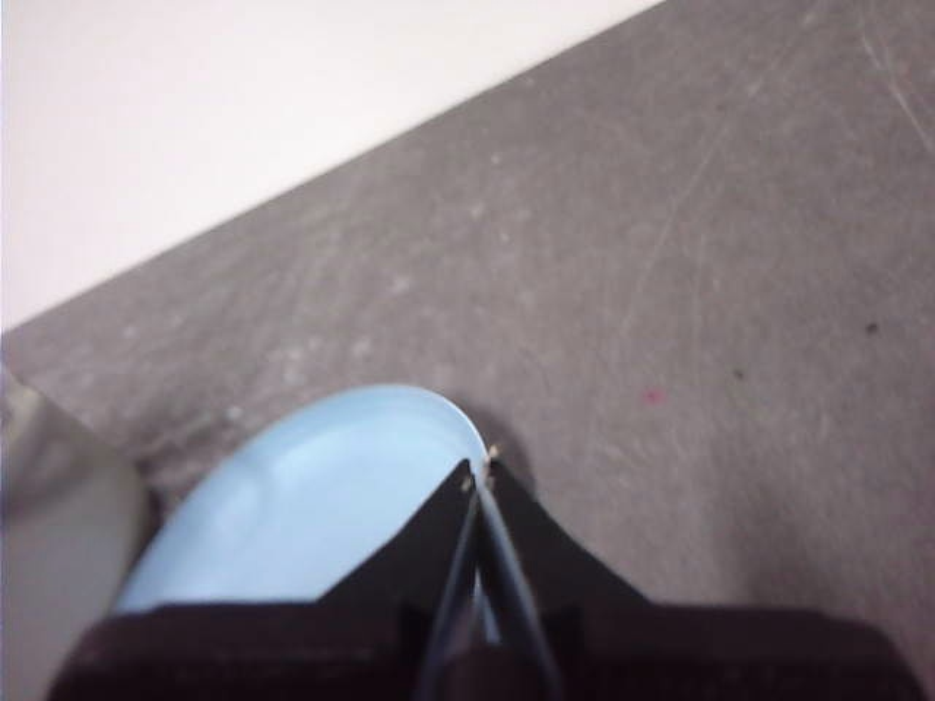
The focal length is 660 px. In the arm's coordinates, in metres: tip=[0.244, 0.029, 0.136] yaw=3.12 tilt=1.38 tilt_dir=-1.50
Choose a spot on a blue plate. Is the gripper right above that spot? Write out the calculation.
Blue plate: pixel (314, 504)
Where the gripper would land: below the picture
Gap right in the picture ≈ -0.145 m
Gap up in the picture ≈ 0.143 m
Picture right, in the arm's axes = (cos(yaw), sin(yaw)) = (cos(3.12), sin(3.12)) = (-1.000, 0.022)
Picture up, in the arm's axes = (-sin(yaw), cos(yaw)) = (-0.022, -1.000)
Move = gap right × picture right + gap up × picture up = -0.145 × (-1.000, 0.022) + 0.143 × (-0.022, -1.000) = (0.142, -0.146) m
Goal = tip + move = (0.244, 0.029) + (0.142, -0.146) = (0.386, -0.117) m
Length of the move = √(0.142² + (-0.146)²) = 0.204 m
Lined up (within 0.02 m)? 0.204 ≥ 0.02, so no
